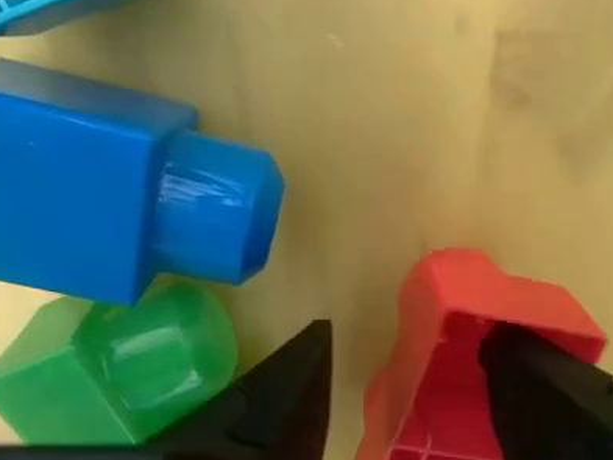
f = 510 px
If the photo were rotated 90 degrees clockwise, would the red brick at pixel (459, 339) appear below or above the green brick at pixel (116, 370)?
A. below
B. above
A
Which side of the red brick at pixel (459, 339) do I nudge, right or left, so it ends up closer to the middle of the image?
A. right
B. left
A
Viewed in portrait after an anticlockwise quarter-turn, does the green brick at pixel (116, 370) lie toward the top or bottom?
A. bottom
B. top
A
Sorting by position in the frame with the highest in the image listed first, which of the red brick at pixel (459, 339) or the blue brick at pixel (30, 167) comes first?
A. the blue brick
B. the red brick
A
